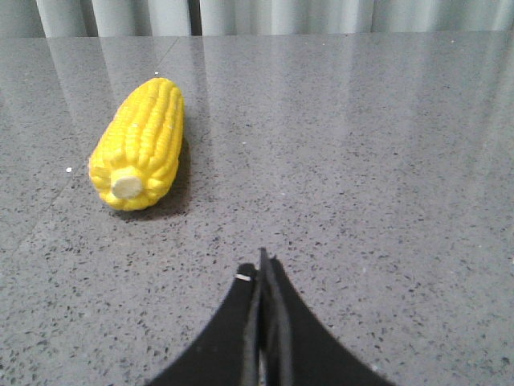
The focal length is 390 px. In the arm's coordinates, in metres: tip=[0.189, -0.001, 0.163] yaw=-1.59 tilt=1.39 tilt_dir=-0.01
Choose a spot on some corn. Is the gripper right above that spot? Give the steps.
Corn: at (134, 157)
Spot straight below the gripper: below the image
Offset right in the image ≈ -0.070 m
Offset up in the image ≈ 0.112 m
Image right, in the arm's axes = (cos(yaw), sin(yaw)) = (cos(-1.59), sin(-1.59)) = (-0.019, -1.000)
Image up, in the arm's axes = (-sin(yaw), cos(yaw)) = (1.000, -0.019)
Move = offset right × image right + offset up × image up = -0.070 × (-0.019, -1.000) + 0.112 × (1.000, -0.019) = (0.113, 0.068) m
New position = tip + move = (0.189, -0.001) + (0.113, 0.068) = (0.302, 0.067) m
Length of the move = √(0.113² + 0.068²) = 0.132 m
Lined up (within 0.02 m)? 0.132 ≥ 0.02, so no
